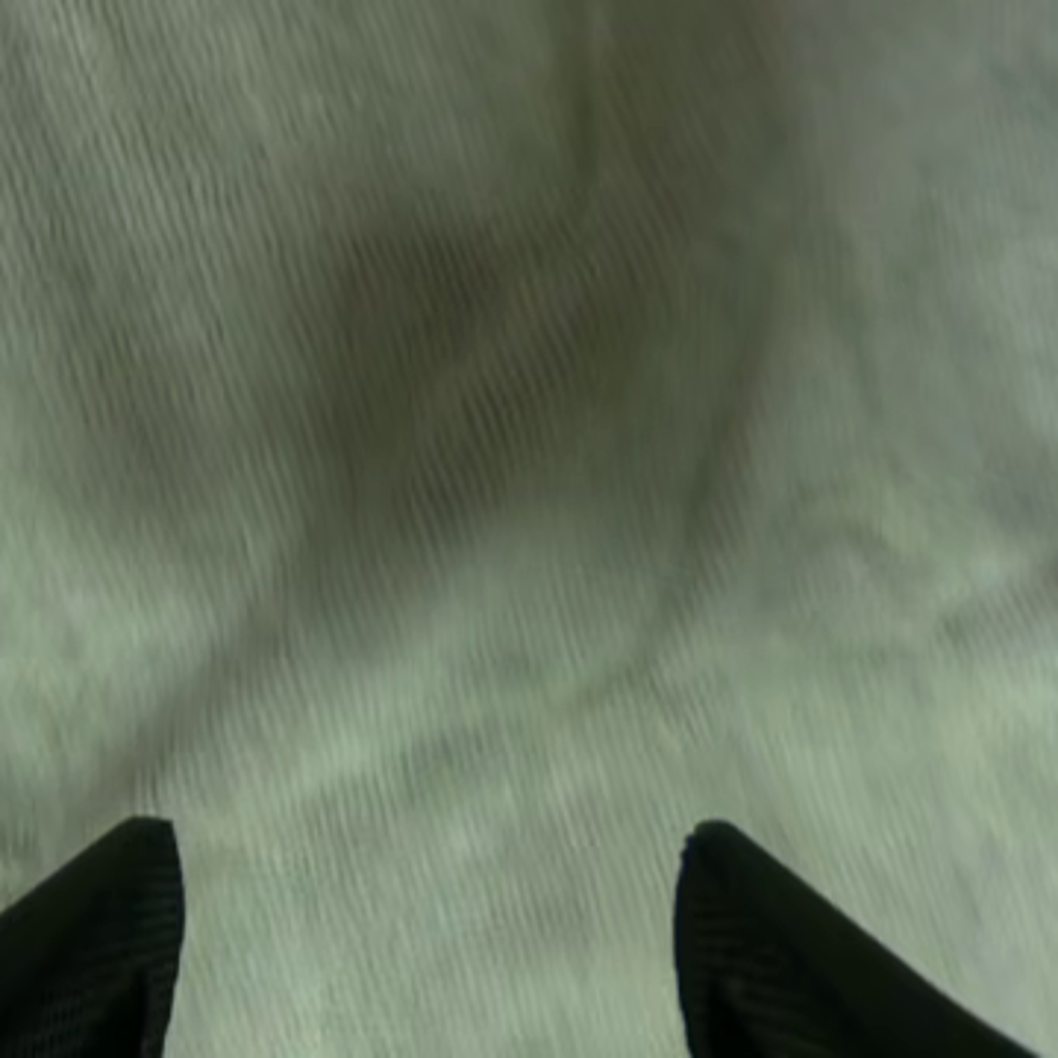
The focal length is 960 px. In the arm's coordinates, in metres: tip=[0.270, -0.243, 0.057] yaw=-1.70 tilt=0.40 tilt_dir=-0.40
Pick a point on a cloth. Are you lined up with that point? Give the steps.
Cloth: pixel (533, 430)
Going straight down, the gripper lands at: (368, 699)
Gap right in the image ≈ 0.027 m
Gap up in the image ≈ 0.046 m
Image right, in the arm's axes = (cos(yaw), sin(yaw)) = (cos(-1.70), sin(-1.70)) = (-0.129, -0.992)
Image up, in the arm's axes = (-sin(yaw), cos(yaw)) = (0.992, -0.129)
Move = gap right × image right + gap up × image up = 0.027 × (-0.129, -0.992) + 0.046 × (0.992, -0.129) = (0.042, -0.033) m
Target = tip + move = (0.270, -0.243) + (0.042, -0.033) = (0.312, -0.276) m
Distance to move = √(0.042² + (-0.033)²) = 0.053 m
Lined up (within 0.02 m)? 0.053 ≥ 0.02, so no
